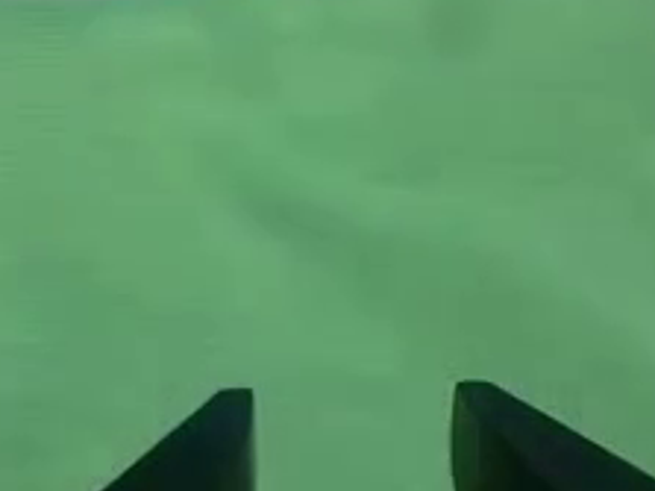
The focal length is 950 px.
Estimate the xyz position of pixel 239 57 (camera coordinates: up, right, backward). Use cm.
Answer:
(4.3, -2.1, -22.1)

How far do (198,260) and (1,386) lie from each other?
45 mm

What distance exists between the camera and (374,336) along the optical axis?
0.187 m

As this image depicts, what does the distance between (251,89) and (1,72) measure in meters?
0.055

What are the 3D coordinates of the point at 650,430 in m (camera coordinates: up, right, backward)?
(-0.036, 0.062, -0.187)

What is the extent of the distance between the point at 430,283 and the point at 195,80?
0.229ft

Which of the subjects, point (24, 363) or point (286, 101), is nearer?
point (24, 363)

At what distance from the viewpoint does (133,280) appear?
182mm

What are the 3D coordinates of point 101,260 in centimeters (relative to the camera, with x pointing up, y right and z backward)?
(-0.3, -4.4, -18.3)

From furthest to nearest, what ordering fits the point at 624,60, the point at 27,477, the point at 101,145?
the point at 624,60
the point at 101,145
the point at 27,477

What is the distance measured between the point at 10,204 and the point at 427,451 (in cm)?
9.3

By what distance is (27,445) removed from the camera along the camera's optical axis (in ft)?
0.522

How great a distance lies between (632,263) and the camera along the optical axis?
0.211 meters

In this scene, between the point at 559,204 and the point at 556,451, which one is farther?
the point at 559,204

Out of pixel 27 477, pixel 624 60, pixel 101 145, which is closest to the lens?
pixel 27 477

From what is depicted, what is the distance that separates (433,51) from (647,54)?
59 mm

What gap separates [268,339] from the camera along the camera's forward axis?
18.1cm

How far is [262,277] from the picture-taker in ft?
0.620

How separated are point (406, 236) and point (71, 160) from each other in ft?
0.235

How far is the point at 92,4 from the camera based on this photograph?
220 mm

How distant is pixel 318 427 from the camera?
173 mm

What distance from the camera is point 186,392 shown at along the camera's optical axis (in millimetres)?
171
